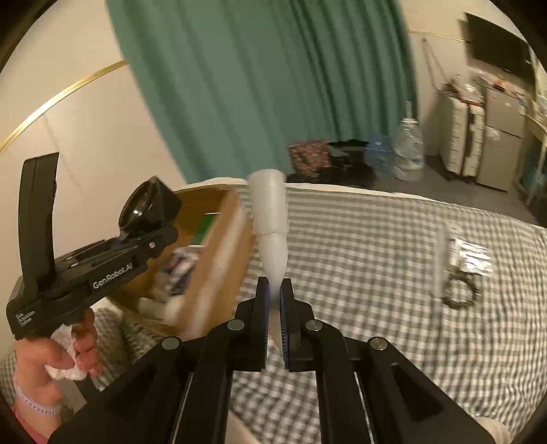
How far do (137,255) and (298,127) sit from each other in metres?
1.634

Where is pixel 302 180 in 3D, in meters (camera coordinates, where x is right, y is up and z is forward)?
(0.211, 0.352, 1.508)

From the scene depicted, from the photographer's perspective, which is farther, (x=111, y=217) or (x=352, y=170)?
(x=352, y=170)

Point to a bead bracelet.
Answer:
(459, 294)

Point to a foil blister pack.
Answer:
(473, 259)

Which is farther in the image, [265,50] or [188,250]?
[265,50]

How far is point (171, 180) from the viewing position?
67.1cm

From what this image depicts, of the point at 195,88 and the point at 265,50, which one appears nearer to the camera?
the point at 195,88

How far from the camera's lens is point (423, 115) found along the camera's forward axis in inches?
48.80

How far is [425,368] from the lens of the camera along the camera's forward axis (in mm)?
188

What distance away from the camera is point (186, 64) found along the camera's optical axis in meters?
0.616

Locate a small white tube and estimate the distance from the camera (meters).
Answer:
(441, 262), 0.281 meters

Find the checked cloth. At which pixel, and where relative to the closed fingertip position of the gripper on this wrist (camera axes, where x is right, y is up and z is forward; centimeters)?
(358, 239), offset (16.0, 1.6, 25.0)

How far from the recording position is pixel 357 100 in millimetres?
1532

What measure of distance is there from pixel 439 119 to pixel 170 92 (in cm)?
190.1

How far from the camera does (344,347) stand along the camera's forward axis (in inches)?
2.51

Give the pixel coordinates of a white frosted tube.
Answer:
(269,218)

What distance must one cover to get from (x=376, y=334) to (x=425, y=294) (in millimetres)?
106

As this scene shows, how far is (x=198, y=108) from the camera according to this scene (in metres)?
0.746

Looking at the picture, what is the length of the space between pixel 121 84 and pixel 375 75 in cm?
180.6

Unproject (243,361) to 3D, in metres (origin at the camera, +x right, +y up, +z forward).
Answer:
(-0.011, -0.048, 0.064)

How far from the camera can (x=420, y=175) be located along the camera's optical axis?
48.54 inches
